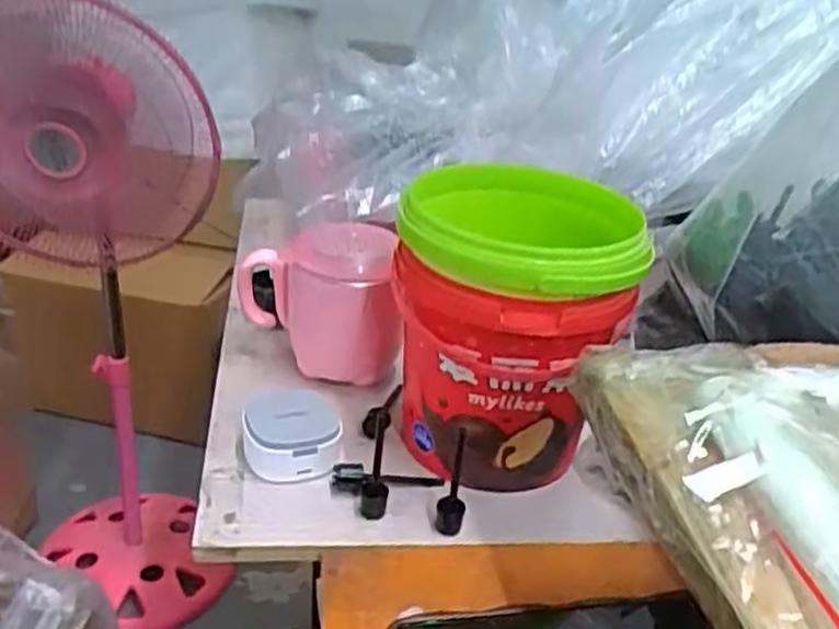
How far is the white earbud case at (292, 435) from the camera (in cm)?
48.4
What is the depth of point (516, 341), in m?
0.426
